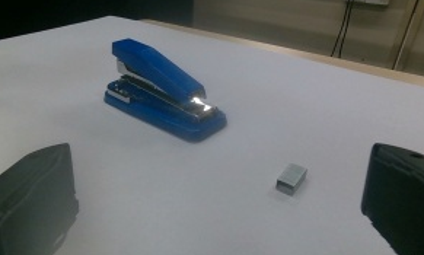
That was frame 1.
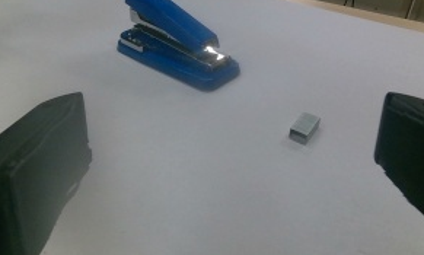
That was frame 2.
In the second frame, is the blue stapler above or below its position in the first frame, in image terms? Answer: above
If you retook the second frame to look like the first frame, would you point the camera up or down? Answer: up
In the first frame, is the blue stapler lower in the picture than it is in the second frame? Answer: yes
